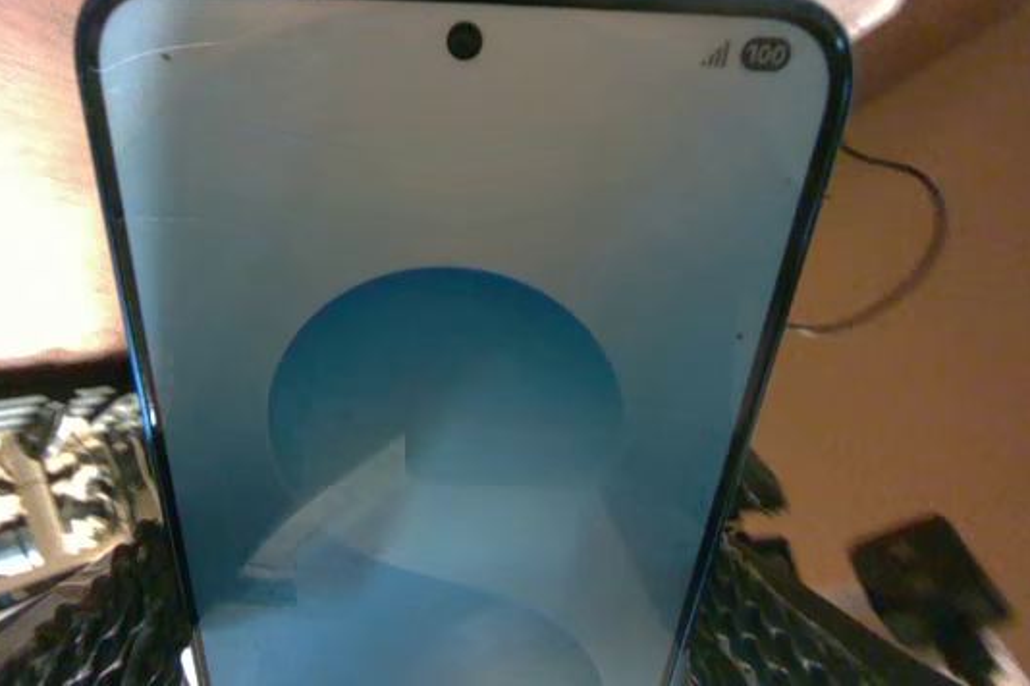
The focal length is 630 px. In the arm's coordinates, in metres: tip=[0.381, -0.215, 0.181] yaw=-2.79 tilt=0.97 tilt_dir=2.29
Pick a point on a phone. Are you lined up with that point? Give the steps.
Phone: pixel (461, 195)
Where the gripper would land, going straight down: (446, 562)
Error right in the picture: about 0.020 m
Error up in the picture: about 0.041 m
Picture right, in the arm's axes = (cos(yaw), sin(yaw)) = (cos(-2.79), sin(-2.79)) = (-0.939, -0.344)
Picture up, in the arm's axes = (-sin(yaw), cos(yaw)) = (0.344, -0.939)
Move = error right * picture right + error up * picture up = 0.020 * (-0.939, -0.344) + 0.041 * (0.344, -0.939) = (-0.005, -0.045) m
Target = tip + move = (0.381, -0.215) + (-0.005, -0.045) = (0.376, -0.260) m
Length of the move = sqrt((-0.005)^2 + (-0.045)^2) = 0.045 m
Lined up (within 0.02 m)? 0.045 >= 0.02, so no
